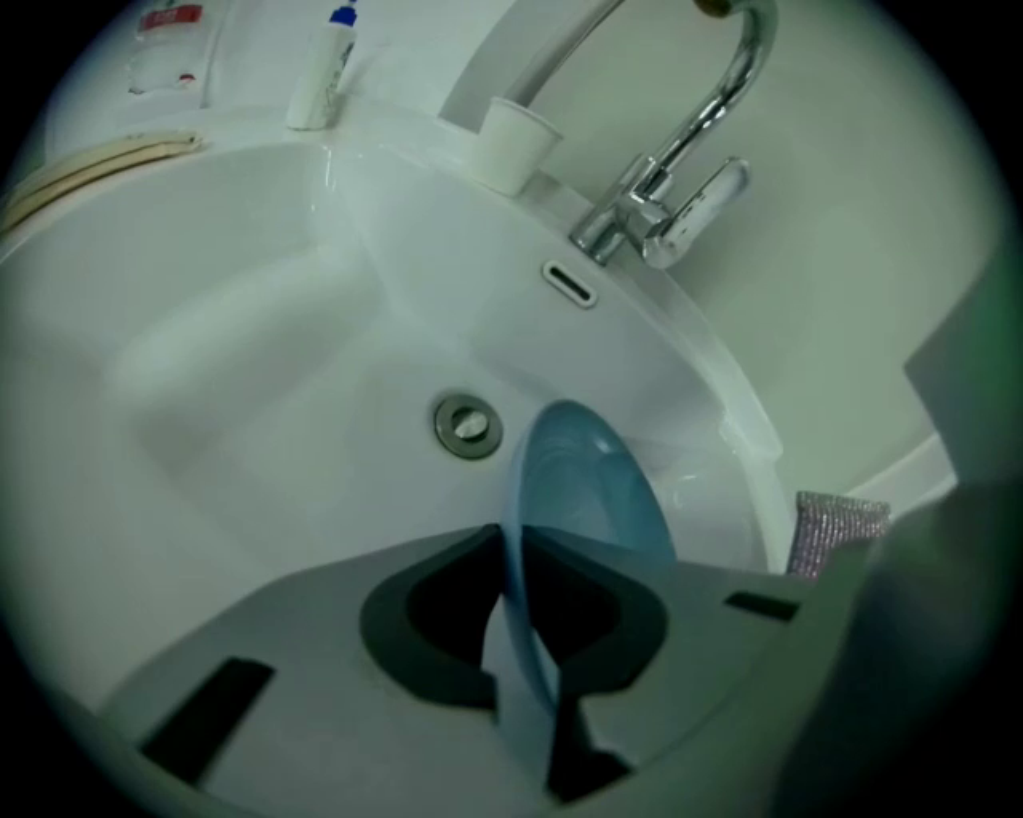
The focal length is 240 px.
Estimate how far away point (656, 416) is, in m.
0.242
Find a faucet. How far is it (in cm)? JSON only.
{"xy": [633, 211], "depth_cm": 15.2}
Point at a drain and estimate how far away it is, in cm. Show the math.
Position in the image: (467, 424)
Endpoints: (442, 401), (492, 451)
Size in pixels = √((492 − 442)² + (451 − 401)²) = 71 px
Real size ≈ 6.4 cm
Depth = focal length × real size ÷ size in pixels = 240 × 6.4 ÷ 71 = 21.6 cm
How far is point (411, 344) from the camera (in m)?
0.217
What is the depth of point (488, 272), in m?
0.195
